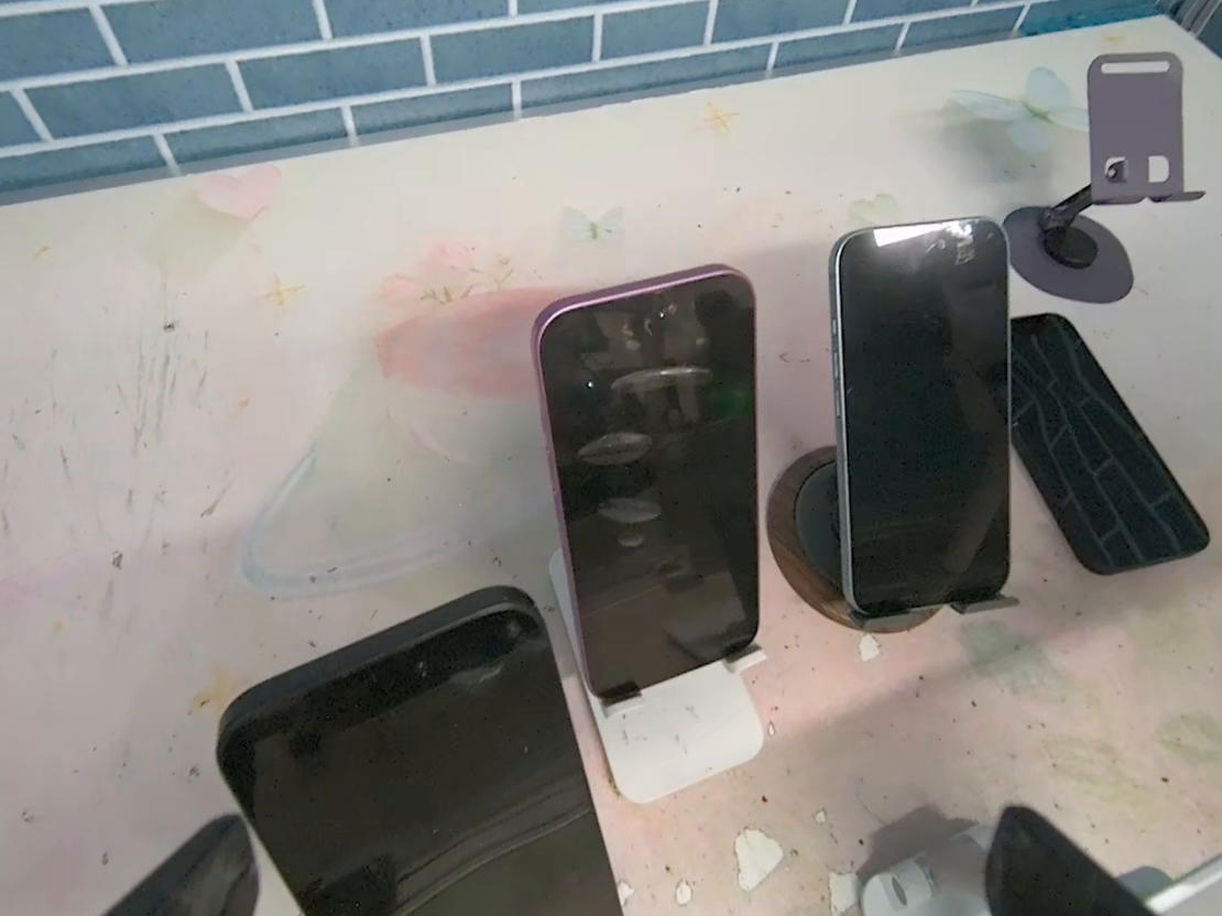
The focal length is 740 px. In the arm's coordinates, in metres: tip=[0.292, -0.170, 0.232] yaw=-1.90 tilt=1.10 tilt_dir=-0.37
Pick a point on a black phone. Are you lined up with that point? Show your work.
Black phone: pixel (396, 759)
Where the gripper would land if lowered vertically: (581, 904)
Offset right in the picture: about -0.044 m
Offset up in the picture: about 0.022 m
Picture right, in the arm's axes = (cos(yaw), sin(yaw)) = (cos(-1.90), sin(-1.90)) = (-0.323, -0.946)
Picture up, in the arm's axes = (-sin(yaw), cos(yaw)) = (0.946, -0.323)
Move = offset right * picture right + offset up * picture up = -0.044 * (-0.323, -0.946) + 0.022 * (0.946, -0.323) = (0.035, 0.035) m
Goal = tip + move = (0.292, -0.170) + (0.035, 0.035) = (0.327, -0.135) m
Distance to move = sqrt(0.035^2 + 0.035^2) = 0.049 m
Lined up (within 0.02 m)? 0.049 >= 0.02, so no
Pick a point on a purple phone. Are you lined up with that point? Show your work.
Purple phone: pixel (639, 350)
Where the gripper would land if lowered vertically: (581, 904)
Offset right in the picture: about 0.011 m
Offset up in the picture: about 0.126 m
Picture right, in the arm's axes = (cos(yaw), sin(yaw)) = (cos(-1.90), sin(-1.90)) = (-0.323, -0.946)
Picture up, in the arm's axes = (-sin(yaw), cos(yaw)) = (0.946, -0.323)
Move = offset right * picture right + offset up * picture up = 0.011 * (-0.323, -0.946) + 0.126 * (0.946, -0.323) = (0.116, -0.051) m
Goal = tip + move = (0.292, -0.170) + (0.116, -0.051) = (0.408, -0.221) m
Distance to move = sqrt(0.116^2 + (-0.051)^2) = 0.127 m
Lined up (within 0.02 m)? 0.127 >= 0.02, so no
